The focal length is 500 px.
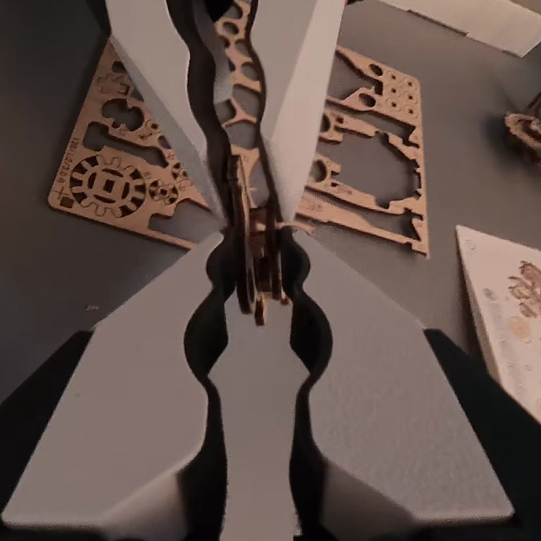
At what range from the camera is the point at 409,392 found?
82 millimetres

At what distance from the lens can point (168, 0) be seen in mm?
138

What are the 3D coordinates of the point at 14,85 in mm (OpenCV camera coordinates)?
(-109, -79, 215)

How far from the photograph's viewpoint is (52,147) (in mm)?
211

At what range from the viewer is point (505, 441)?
7.3 cm

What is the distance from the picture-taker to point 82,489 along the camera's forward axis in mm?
67

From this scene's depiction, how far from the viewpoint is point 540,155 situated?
1.055 feet

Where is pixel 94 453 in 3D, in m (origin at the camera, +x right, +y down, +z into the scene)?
(-0.025, 0.026, 0.071)

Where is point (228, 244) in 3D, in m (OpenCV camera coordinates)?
(-0.010, -0.007, 0.125)

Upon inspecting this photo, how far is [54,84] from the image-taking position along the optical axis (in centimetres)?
22.3

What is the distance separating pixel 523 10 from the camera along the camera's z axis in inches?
14.29

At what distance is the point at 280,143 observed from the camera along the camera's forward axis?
0.446 feet
